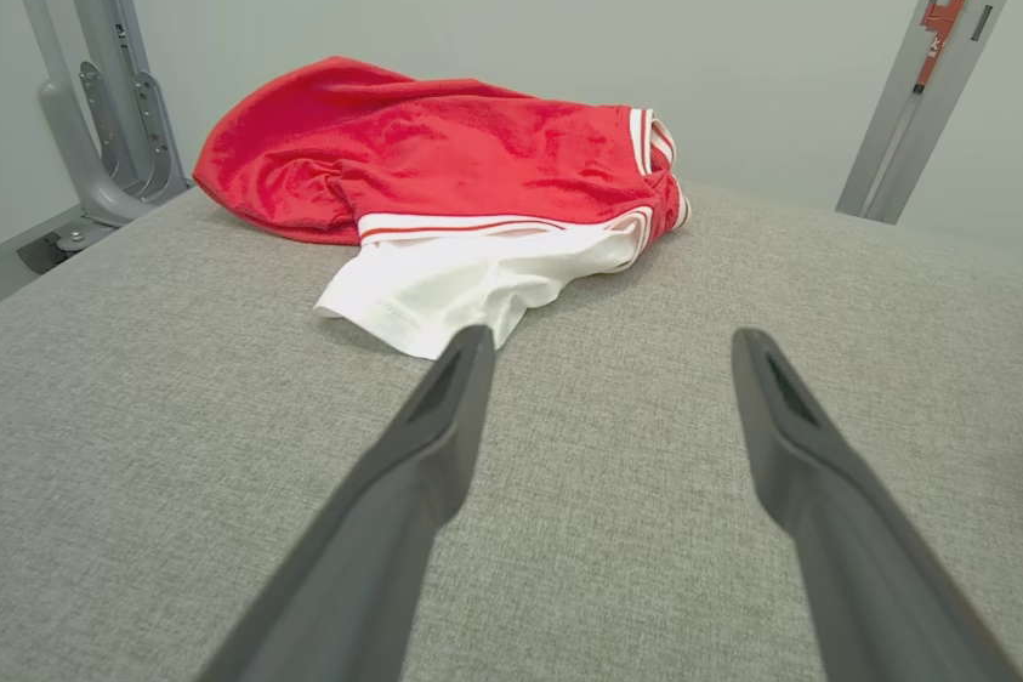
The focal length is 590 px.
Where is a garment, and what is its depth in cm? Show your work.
Location: (500, 192)
Opposite edges: (194, 175), (641, 251)
Apparent size = sqrt((641 - 194)^2 + (251 - 175)^2) = 453 px
Actual size: about 24.7 cm
Depth = focal length * actual size / apparent size = 590 * 24.7 / 453 = 32.2 cm
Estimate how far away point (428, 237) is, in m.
0.30
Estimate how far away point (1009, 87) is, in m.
0.63
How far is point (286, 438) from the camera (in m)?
0.21
